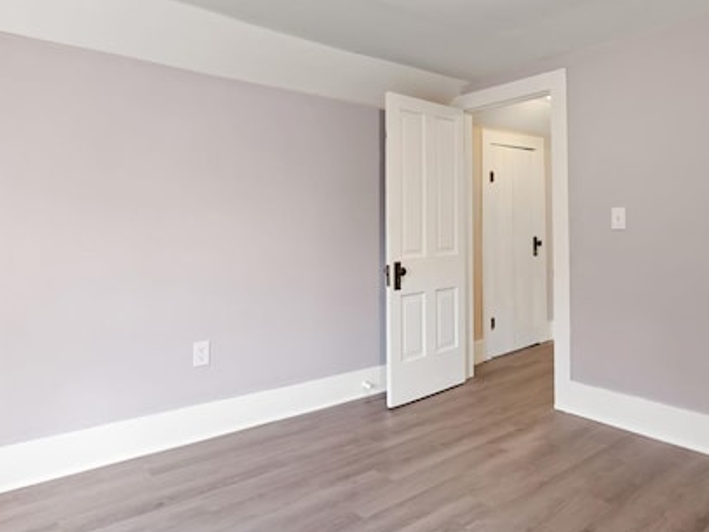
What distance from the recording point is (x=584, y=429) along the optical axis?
2795mm

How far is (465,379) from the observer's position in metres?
3.70

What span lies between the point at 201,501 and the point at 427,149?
7.81ft

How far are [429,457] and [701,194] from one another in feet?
6.27

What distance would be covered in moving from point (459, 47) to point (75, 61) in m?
2.04

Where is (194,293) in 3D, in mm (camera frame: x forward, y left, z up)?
(2783, 852, -141)

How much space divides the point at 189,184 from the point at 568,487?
7.72 feet

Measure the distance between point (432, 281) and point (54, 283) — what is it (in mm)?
2148

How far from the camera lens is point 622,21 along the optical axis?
8.06 feet

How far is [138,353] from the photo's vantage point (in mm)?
2645

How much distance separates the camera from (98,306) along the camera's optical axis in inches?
99.4

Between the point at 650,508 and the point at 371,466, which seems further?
the point at 371,466

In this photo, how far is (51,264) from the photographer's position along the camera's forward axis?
2.39 meters

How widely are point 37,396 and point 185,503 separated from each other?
842mm

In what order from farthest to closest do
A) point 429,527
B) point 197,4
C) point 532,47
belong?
point 532,47 → point 197,4 → point 429,527

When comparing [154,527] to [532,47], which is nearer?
[154,527]

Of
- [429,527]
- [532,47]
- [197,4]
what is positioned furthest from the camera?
[532,47]

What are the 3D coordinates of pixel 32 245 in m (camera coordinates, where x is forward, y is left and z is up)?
(2.35, 1.43, 0.10)

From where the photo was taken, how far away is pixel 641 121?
8.60 ft

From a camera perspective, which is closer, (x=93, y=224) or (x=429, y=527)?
(x=429, y=527)

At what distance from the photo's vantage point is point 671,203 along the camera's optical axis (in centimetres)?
254

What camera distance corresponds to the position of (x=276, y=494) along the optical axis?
223 centimetres

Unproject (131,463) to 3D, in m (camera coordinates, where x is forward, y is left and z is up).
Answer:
(2.58, 1.06, -0.94)
